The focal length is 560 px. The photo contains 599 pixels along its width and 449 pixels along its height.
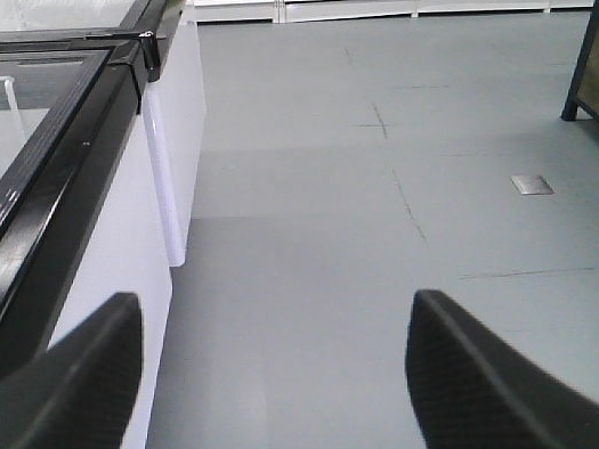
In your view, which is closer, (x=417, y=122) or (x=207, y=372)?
(x=207, y=372)

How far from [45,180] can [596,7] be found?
2.30 meters

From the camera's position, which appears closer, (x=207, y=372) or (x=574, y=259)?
(x=207, y=372)

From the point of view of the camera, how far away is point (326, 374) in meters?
1.38

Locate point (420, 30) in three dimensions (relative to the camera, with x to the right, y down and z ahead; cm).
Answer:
(75.4, -121.5, 348.1)

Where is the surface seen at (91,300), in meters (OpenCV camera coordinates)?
(-0.226, 0.082, 0.615)

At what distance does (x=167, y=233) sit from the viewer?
3.690 ft

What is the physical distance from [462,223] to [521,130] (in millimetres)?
778

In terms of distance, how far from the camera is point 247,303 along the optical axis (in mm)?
1567

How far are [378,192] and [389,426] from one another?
93.0 cm

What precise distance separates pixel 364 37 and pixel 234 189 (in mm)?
1833

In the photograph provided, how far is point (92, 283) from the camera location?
62.0 cm

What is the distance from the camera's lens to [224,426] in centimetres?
127.0

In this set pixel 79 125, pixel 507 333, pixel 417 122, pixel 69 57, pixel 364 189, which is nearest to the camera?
pixel 79 125

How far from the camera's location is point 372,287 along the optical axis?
5.312 ft

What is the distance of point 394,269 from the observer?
1.68m

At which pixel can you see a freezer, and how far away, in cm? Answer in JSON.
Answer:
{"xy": [55, 156], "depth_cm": 56.8}

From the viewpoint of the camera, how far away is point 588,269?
5.538 ft
